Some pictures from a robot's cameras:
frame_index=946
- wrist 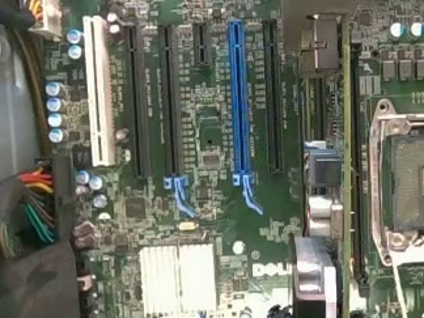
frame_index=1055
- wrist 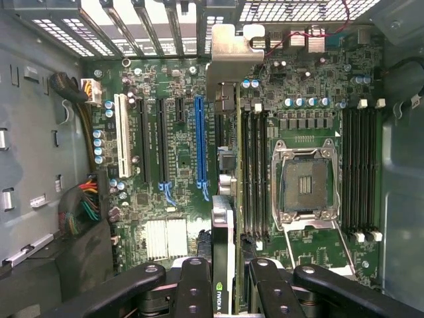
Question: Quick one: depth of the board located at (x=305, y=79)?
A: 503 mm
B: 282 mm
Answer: B

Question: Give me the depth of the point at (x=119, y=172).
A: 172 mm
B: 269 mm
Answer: B

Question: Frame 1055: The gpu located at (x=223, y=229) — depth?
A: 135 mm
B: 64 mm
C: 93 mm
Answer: A

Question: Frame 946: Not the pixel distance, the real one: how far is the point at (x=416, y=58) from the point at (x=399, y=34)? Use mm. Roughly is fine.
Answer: 18 mm.

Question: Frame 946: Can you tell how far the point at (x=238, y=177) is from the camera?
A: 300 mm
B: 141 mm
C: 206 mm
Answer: A

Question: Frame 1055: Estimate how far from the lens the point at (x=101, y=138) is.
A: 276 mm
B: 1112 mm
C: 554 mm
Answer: A

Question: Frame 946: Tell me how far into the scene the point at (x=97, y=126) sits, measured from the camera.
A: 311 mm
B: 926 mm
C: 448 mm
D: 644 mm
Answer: A

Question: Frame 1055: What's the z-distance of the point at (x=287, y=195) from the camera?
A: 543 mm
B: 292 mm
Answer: B

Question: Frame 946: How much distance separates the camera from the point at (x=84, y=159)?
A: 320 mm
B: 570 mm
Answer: A

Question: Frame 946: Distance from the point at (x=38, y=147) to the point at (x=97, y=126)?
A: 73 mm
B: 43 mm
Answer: B

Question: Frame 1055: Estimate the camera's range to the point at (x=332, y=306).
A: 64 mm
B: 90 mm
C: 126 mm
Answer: B

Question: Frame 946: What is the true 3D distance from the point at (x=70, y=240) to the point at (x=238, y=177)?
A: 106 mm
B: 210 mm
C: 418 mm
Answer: A

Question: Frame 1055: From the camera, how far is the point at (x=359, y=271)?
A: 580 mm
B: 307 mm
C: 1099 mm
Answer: B

